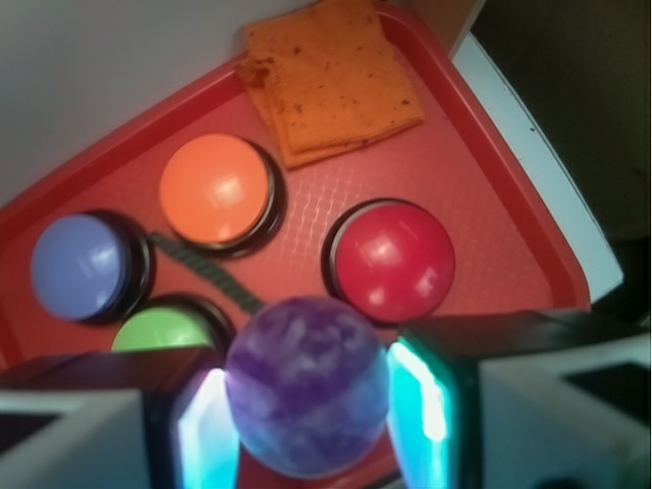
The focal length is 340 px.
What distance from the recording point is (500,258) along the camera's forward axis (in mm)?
233

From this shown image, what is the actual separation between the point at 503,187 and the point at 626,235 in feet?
0.52

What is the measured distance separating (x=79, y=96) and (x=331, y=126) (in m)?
0.17

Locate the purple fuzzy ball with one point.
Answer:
(307, 385)

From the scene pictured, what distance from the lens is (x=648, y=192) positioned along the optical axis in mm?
233

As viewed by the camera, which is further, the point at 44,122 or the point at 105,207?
the point at 105,207

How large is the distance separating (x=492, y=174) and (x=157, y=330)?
9.96 inches

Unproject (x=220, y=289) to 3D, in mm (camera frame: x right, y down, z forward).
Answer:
(-65, 30, 246)

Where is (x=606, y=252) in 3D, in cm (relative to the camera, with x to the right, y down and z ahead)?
(21.9, 0.2, 23.1)

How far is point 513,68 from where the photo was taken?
10.76 inches

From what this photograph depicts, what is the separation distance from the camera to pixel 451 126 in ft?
0.79

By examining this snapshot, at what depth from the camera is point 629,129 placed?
0.22 metres

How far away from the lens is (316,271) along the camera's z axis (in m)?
0.24

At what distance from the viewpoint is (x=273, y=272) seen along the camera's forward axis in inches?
9.63

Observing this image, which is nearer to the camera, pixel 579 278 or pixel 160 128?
pixel 579 278

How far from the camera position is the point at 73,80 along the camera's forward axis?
19.9 cm

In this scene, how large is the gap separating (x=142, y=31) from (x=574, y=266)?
1.032 feet
